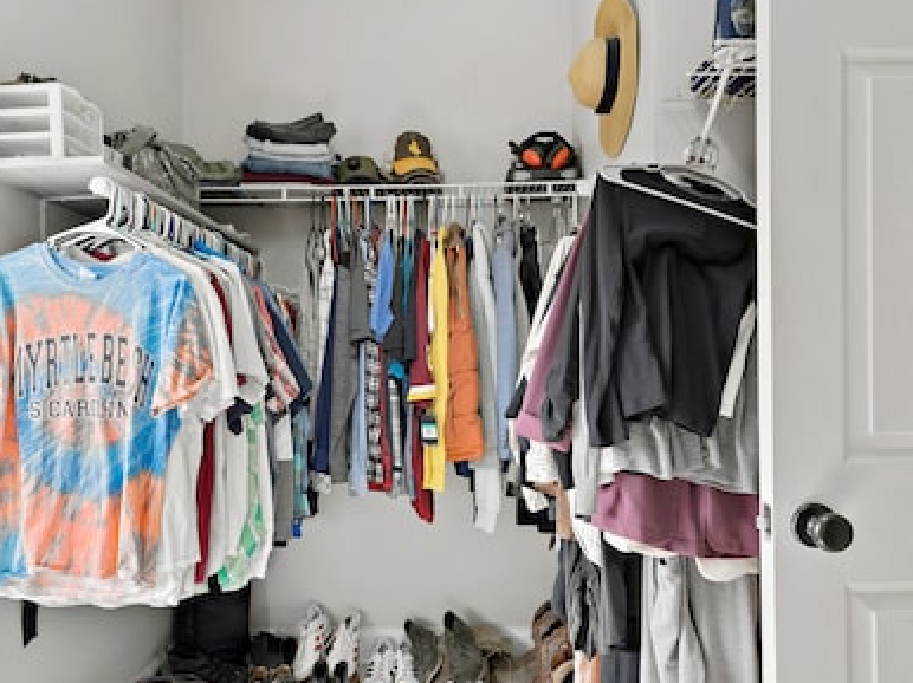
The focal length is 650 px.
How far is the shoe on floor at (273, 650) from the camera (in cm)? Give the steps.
Edges: (249, 650), (296, 650)
Real size parallel to the image plane ~ 17.5 cm
Size in the image = 296 - 249 = 47 px
Distance = focal length * real size / size in the image = 650 * 17.5 / 47 = 242.0 cm
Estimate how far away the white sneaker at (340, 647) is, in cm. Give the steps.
Edges: (350, 613), (347, 676)
Real size parallel to the image plane ~ 22.8 cm
Size in the image = sqrt((350 - 347)**2 + (676 - 613)**2) = 63 px
Distance = focal length * real size / size in the image = 650 * 22.8 / 63 = 235.2 cm
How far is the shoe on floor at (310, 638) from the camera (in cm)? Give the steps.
Edges: (323, 606), (300, 682)
Real size parallel to the image plane ~ 28.6 cm
Size in the image = sqrt((323 - 300)**2 + (682 - 606)**2) = 79 px
Distance = focal length * real size / size in the image = 650 * 28.6 / 79 = 235.3 cm
